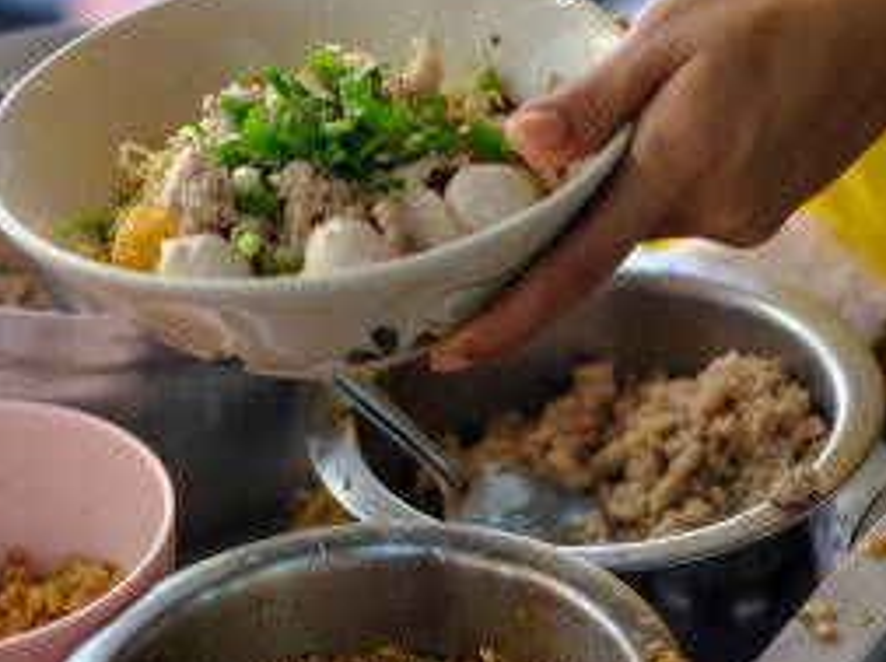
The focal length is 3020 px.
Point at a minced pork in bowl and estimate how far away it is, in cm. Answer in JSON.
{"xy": [653, 338], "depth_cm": 96.9}
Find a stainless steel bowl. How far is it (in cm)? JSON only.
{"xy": [355, 621], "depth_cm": 80.1}
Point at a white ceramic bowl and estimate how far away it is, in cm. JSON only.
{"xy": [288, 33], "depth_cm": 87.7}
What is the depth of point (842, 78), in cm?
80.2
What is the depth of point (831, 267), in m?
0.975
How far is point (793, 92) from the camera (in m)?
0.798
